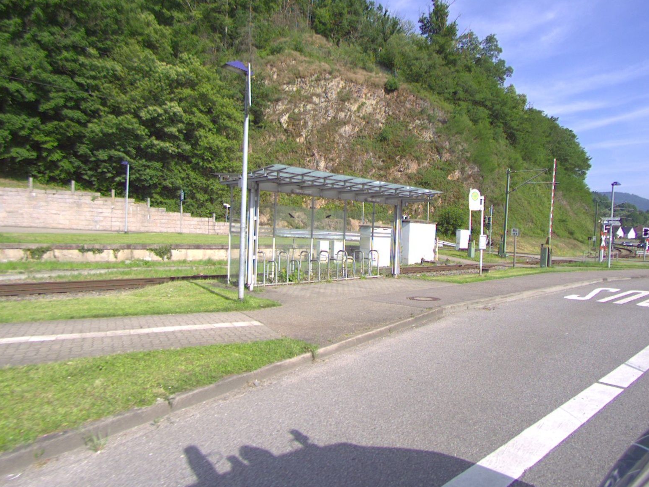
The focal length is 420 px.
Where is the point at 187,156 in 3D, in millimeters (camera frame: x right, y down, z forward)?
(-14827, -9025, 44702)

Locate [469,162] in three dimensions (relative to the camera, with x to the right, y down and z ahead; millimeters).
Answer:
(20575, -11114, 60238)

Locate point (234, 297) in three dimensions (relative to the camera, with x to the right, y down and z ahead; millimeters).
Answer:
(-1926, 1107, 8908)

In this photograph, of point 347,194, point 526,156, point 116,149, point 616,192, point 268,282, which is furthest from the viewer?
point 526,156

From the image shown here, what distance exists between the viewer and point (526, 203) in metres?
61.0

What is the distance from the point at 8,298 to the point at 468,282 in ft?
42.9

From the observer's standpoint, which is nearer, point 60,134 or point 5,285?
point 5,285

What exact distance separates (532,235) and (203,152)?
133 feet

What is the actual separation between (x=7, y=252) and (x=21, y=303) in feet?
32.7

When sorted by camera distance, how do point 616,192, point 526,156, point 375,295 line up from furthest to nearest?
point 526,156 > point 616,192 > point 375,295

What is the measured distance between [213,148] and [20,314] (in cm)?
3482

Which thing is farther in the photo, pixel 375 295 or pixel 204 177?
pixel 204 177

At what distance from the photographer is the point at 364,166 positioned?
5706 centimetres

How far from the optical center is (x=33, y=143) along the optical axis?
37.4 meters

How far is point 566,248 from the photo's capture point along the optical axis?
53.6 meters

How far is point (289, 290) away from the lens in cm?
1076

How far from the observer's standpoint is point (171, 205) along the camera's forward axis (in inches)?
1614

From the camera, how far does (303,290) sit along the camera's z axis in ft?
35.8

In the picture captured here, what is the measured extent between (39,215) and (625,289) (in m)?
38.8

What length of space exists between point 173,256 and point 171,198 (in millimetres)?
22310

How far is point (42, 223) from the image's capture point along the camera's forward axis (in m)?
33.7

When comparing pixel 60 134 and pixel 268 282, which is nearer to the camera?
pixel 268 282

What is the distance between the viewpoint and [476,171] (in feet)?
196
